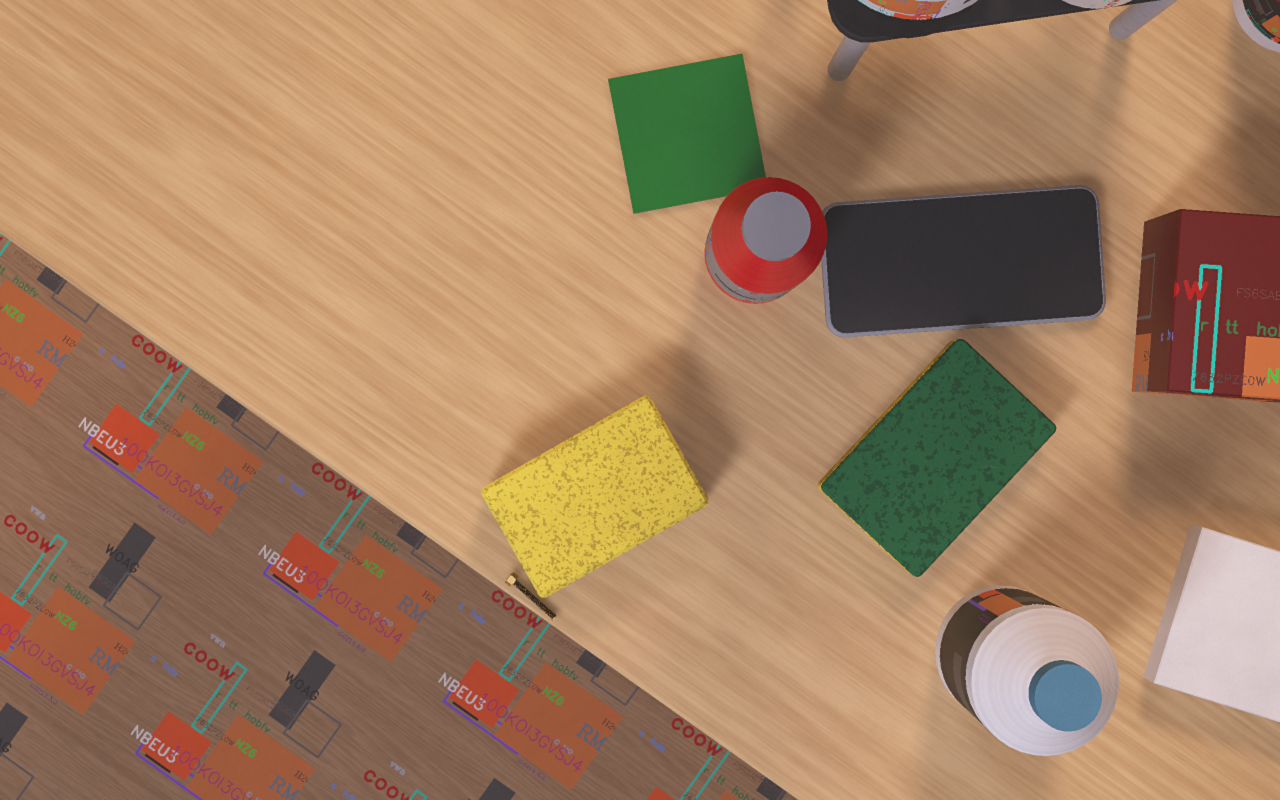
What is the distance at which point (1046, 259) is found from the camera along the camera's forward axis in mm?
942

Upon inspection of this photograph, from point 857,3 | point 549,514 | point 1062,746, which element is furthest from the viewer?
point 549,514

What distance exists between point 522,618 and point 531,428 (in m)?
0.752

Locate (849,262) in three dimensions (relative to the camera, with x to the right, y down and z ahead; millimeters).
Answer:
(110, -72, 942)

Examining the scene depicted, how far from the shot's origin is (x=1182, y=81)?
3.117 ft

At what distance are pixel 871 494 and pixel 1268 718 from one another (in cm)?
23.6

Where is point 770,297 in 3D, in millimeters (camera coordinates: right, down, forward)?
(65, -51, 894)

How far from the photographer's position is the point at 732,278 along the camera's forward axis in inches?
33.35

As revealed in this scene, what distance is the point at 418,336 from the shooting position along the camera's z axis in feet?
3.116

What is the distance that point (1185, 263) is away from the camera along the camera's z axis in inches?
34.83

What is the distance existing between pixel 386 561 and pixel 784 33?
0.862 metres

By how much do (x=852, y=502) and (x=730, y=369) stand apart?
0.313 ft

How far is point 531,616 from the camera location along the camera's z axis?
167.6 centimetres

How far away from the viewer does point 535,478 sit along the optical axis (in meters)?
0.912

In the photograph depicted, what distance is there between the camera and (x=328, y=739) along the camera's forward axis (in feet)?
5.498

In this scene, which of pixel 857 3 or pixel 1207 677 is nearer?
pixel 857 3

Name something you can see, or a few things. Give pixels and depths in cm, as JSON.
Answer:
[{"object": "bottle", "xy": [765, 240], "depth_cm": 80.2}, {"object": "bolt", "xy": [524, 590], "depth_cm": 94.5}]

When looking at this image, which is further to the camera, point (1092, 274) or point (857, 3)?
point (1092, 274)
